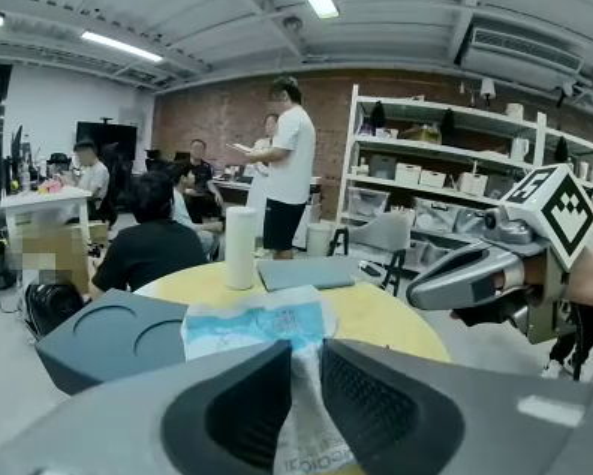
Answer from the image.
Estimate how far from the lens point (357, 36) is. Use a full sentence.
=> Seen from the camera, point (357, 36) lies at a depth of 2.27 metres.
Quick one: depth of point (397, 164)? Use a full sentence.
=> From where the picture was taken, point (397, 164) is about 2.21 metres away.
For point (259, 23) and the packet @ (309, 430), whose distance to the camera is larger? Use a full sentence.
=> Of point (259, 23) and the packet @ (309, 430), the one farther from the camera is point (259, 23).
